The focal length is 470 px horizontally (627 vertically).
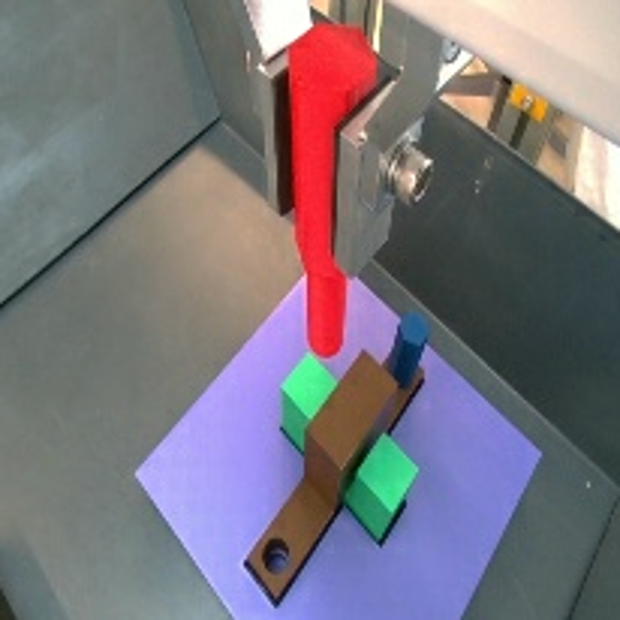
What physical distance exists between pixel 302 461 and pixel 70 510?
0.679 feet

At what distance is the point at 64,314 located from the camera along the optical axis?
18.80 inches

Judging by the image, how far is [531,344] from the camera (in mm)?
431

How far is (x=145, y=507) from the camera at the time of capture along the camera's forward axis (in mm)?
402

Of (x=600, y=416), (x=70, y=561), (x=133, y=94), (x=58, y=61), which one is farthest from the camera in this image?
(x=133, y=94)

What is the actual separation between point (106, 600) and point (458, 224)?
388 mm

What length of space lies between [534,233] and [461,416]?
0.127 meters

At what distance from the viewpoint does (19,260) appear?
48.2cm

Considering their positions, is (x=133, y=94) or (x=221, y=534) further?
(x=133, y=94)

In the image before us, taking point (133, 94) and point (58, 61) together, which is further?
point (133, 94)

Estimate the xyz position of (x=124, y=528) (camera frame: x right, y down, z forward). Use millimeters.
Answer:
(-158, 139, 394)

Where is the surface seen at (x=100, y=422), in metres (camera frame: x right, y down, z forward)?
(-0.195, 0.079, 0.432)

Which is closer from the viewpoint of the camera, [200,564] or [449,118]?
[200,564]

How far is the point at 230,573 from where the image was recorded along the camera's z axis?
1.094ft

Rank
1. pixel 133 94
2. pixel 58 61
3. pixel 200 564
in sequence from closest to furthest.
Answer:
pixel 200 564, pixel 58 61, pixel 133 94

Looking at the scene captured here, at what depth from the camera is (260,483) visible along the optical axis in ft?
1.184

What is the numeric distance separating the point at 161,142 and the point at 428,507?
428mm

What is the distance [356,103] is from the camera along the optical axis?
12.1 cm

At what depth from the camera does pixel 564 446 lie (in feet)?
1.444

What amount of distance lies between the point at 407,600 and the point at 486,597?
0.094 meters

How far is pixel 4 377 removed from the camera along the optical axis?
447 millimetres

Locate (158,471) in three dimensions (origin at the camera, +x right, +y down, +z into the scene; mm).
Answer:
(-118, 94, 361)

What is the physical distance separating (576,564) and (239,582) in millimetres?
284
